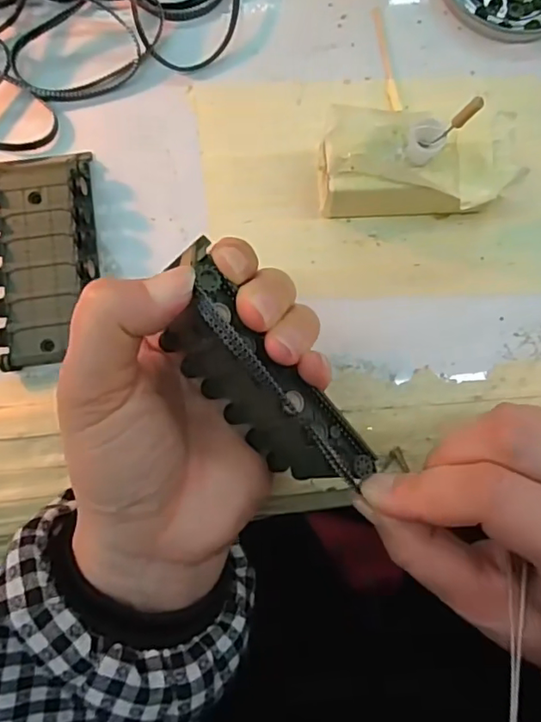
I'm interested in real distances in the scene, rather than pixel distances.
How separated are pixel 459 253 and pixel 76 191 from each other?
0.176 metres

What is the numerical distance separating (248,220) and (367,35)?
114 mm

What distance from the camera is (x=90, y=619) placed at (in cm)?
19.9

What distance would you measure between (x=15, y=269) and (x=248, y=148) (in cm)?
11.8

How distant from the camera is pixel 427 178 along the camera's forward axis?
22.0 centimetres

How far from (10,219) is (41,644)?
0.168 metres

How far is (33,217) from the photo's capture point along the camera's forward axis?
0.810 ft

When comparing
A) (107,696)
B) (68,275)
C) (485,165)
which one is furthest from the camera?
(68,275)

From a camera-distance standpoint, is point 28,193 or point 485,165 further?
point 28,193

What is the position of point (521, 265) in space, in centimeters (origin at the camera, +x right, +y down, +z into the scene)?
(12.0, -4.6, 24.9)

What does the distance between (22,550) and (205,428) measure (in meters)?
0.072

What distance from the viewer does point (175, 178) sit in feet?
0.856

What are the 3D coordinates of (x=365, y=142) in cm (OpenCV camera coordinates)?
(3.9, -9.1, 21.9)

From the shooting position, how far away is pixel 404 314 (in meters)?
0.249

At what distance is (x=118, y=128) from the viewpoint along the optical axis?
0.867 ft

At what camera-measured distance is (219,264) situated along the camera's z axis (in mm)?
174

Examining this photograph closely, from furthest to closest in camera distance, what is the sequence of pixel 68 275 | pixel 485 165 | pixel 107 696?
1. pixel 68 275
2. pixel 485 165
3. pixel 107 696

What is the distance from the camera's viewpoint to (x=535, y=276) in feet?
0.814

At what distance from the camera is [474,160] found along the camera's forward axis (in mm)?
219

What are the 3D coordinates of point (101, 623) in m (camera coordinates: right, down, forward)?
(-0.057, 0.090, 0.202)

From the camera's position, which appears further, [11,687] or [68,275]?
[68,275]

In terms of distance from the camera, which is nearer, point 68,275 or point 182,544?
point 182,544

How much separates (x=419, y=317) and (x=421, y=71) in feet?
0.410
